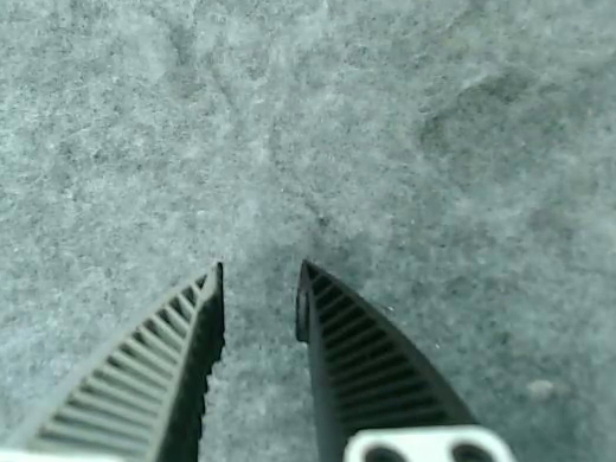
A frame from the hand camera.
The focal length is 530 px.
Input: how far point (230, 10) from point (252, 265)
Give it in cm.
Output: About 7.7 cm.
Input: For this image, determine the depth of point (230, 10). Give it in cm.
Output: Depth: 15.8 cm.
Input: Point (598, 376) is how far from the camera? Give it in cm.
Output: Roughly 13.7 cm.
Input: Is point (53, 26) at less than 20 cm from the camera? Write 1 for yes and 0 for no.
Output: 1
